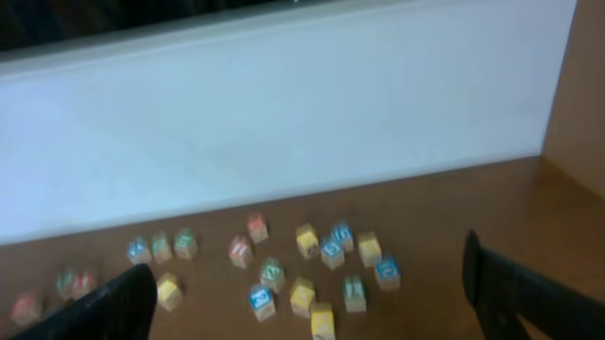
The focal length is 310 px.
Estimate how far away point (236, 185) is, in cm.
68.9
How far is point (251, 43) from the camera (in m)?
0.536
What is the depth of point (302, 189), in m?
0.711
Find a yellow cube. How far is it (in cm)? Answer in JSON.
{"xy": [307, 241], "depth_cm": 55.0}
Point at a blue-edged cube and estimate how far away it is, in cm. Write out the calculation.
Position in the image: (388, 273)
Endpoints: (383, 259), (391, 289)
Size in the image = √((391 - 383)² + (289 - 259)²) = 31 px
Physical size ≈ 4.7 cm
Distance = focal length × physical size / size in the image = 310 × 4.7 / 31 = 47.0 cm
